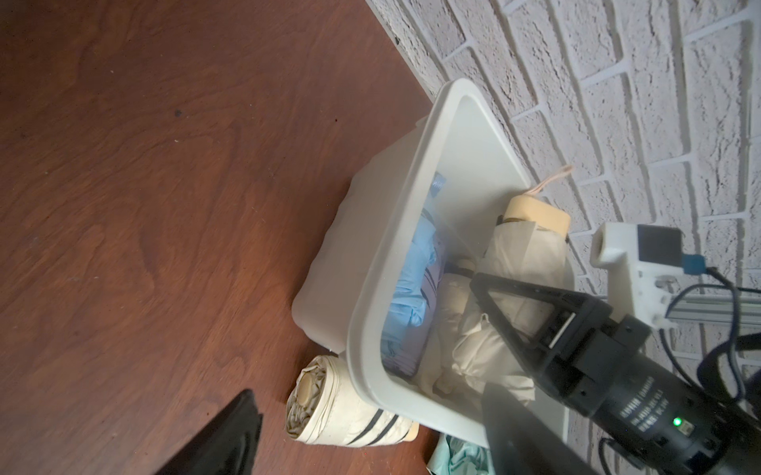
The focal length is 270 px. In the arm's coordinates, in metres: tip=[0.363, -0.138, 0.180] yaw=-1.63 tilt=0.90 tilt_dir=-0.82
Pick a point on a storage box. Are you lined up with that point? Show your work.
Storage box: at (411, 214)
Spot straight below the gripper: (243, 332)
Offset right in the picture ≈ 0.042 m
Offset up in the picture ≈ 0.072 m
Picture right, in the arm's axes = (cos(yaw), sin(yaw)) = (cos(-1.63), sin(-1.63)) = (-0.059, -0.998)
Picture up, in the arm's axes = (-sin(yaw), cos(yaw)) = (0.998, -0.059)
Move = offset right * picture right + offset up * picture up = 0.042 * (-0.059, -0.998) + 0.072 * (0.998, -0.059) = (0.069, -0.046) m
New position = tip + move = (0.363, -0.138) + (0.069, -0.046) = (0.432, -0.184) m
Length of the move = sqrt(0.069^2 + (-0.046)^2) = 0.083 m
Lined up (within 0.02 m)? 0.083 >= 0.02, so no
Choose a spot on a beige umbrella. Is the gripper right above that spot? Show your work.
Beige umbrella: at (524, 250)
Spot straight below the gripper: (243, 332)
Offset right in the picture ≈ 0.191 m
Offset up in the picture ≈ 0.063 m
Picture right, in the arm's axes = (cos(yaw), sin(yaw)) = (cos(-1.63), sin(-1.63)) = (-0.059, -0.998)
Picture up, in the arm's axes = (-sin(yaw), cos(yaw)) = (0.998, -0.059)
Move = offset right * picture right + offset up * picture up = 0.191 * (-0.059, -0.998) + 0.063 * (0.998, -0.059) = (0.052, -0.194) m
New position = tip + move = (0.363, -0.138) + (0.052, -0.194) = (0.415, -0.332) m
Length of the move = sqrt(0.052^2 + (-0.194)^2) = 0.201 m
Lined up (within 0.02 m)? 0.201 >= 0.02, so no
